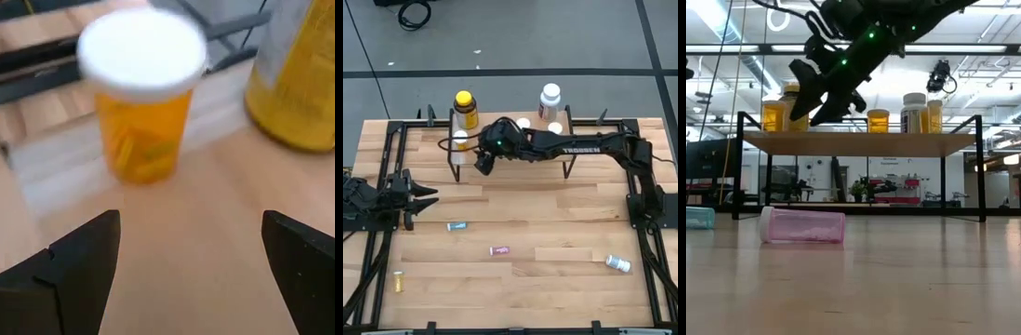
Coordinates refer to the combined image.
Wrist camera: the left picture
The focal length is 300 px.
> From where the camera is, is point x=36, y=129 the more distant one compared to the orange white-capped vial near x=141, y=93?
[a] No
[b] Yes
[b]
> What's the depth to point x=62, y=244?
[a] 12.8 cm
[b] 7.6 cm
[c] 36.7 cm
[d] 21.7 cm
[b]
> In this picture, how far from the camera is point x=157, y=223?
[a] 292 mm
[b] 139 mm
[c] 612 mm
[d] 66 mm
[b]
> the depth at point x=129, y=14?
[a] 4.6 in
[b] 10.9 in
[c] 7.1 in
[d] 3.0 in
[a]
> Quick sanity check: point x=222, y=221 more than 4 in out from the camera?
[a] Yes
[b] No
[a]
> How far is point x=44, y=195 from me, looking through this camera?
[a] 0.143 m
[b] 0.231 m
[a]
